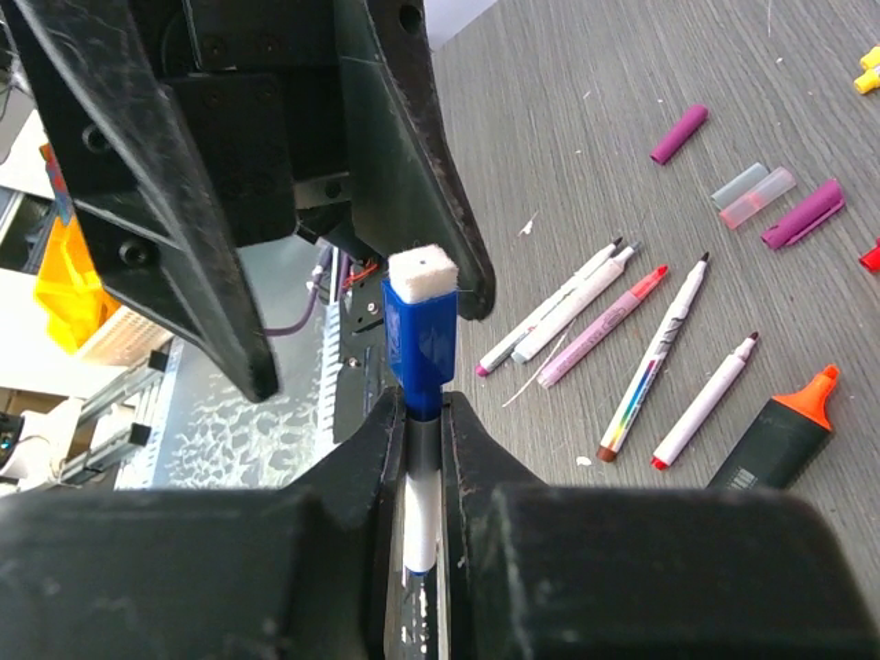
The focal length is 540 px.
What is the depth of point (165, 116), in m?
0.114
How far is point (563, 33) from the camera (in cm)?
48.3
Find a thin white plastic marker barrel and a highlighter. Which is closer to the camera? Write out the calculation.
Thin white plastic marker barrel: pixel (609, 271), depth ≈ 34.7 cm
Highlighter: pixel (789, 429), depth ≈ 24.2 cm
Compare the depths: 24.2 < 34.7
Answer: highlighter
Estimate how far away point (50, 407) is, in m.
3.000
